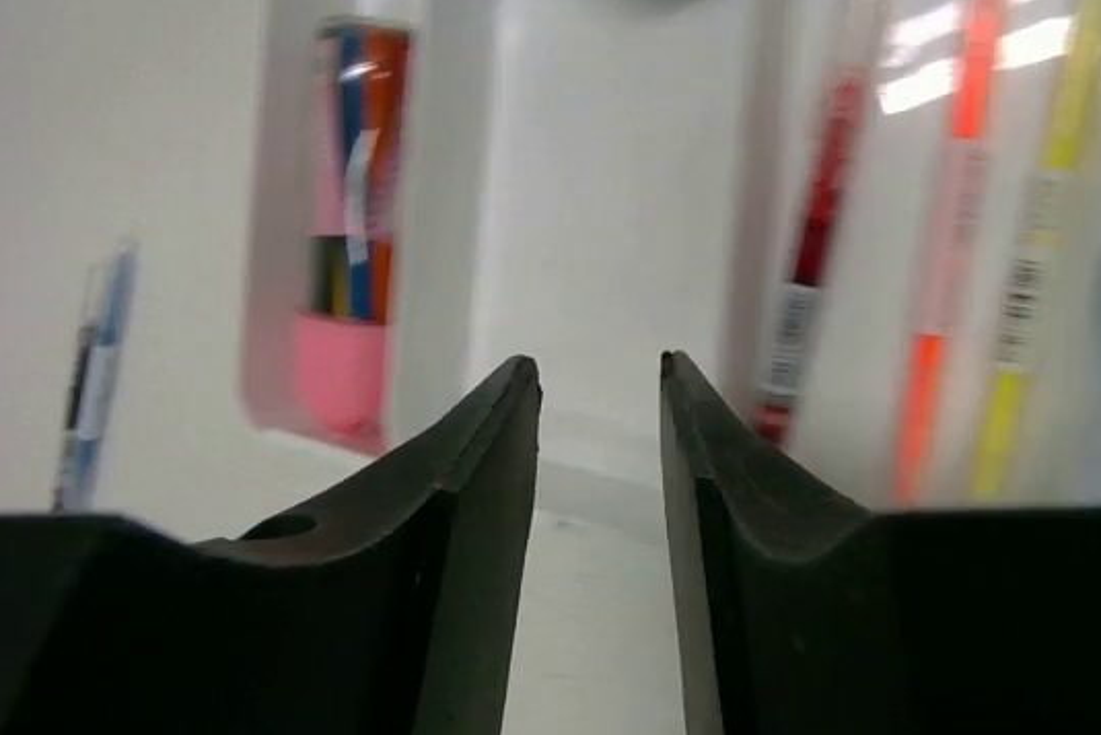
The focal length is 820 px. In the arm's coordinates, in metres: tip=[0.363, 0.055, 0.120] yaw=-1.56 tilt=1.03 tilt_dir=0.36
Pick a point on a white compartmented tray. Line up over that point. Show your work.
White compartmented tray: at (616, 103)
Going straight down, the gripper lands at: (768, 351)
Gap right in the picture ≈ -0.044 m
Gap up in the picture ≈ 0.074 m
Picture right, in the arm's axes = (cos(yaw), sin(yaw)) = (cos(-1.56), sin(-1.56)) = (0.011, -1.000)
Picture up, in the arm's axes = (-sin(yaw), cos(yaw)) = (1.000, 0.011)
Move = gap right × picture right + gap up × picture up = -0.044 × (0.011, -1.000) + 0.074 × (1.000, 0.011) = (0.074, 0.045) m
Target = tip + move = (0.363, 0.055) + (0.074, 0.045) = (0.437, 0.100) m
Distance to move = √(0.074² + 0.045²) = 0.087 m
Lined up to begin with (within 0.02 m)? 0.087 ≥ 0.02, so no
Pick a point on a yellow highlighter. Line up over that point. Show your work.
Yellow highlighter: at (1073, 124)
Going straight down, the gripper lands at: (768, 351)
Gap right in the picture ≈ 0.077 m
Gap up in the picture ≈ 0.052 m
Picture right, in the arm's axes = (cos(yaw), sin(yaw)) = (cos(-1.56), sin(-1.56)) = (0.011, -1.000)
Picture up, in the arm's axes = (-sin(yaw), cos(yaw)) = (1.000, 0.011)
Move = gap right × picture right + gap up × picture up = 0.077 × (0.011, -1.000) + 0.052 × (1.000, 0.011) = (0.053, -0.076) m
Target = tip + move = (0.363, 0.055) + (0.053, -0.076) = (0.416, -0.021) m
Distance to move = √(0.053² + (-0.076)²) = 0.093 m
Lined up to begin with (within 0.02 m)? 0.093 ≥ 0.02, so no
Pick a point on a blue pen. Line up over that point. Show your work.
Blue pen: at (99, 381)
Going straight down, the gripper lands at: (768, 351)
Gap right in the picture ≈ -0.345 m
Gap up in the picture ≈ -0.017 m
Picture right, in the arm's axes = (cos(yaw), sin(yaw)) = (cos(-1.56), sin(-1.56)) = (0.011, -1.000)
Picture up, in the arm's axes = (-sin(yaw), cos(yaw)) = (1.000, 0.011)
Move = gap right × picture right + gap up × picture up = -0.345 × (0.011, -1.000) + (-0.017) × (1.000, 0.011) = (-0.021, 0.345) m
Target = tip + move = (0.363, 0.055) + (-0.021, 0.345) = (0.342, 0.400) m
Distance to move = √((-0.021)² + 0.345²) = 0.346 m
Lined up to begin with (within 0.02 m)? 0.346 ≥ 0.02, so no
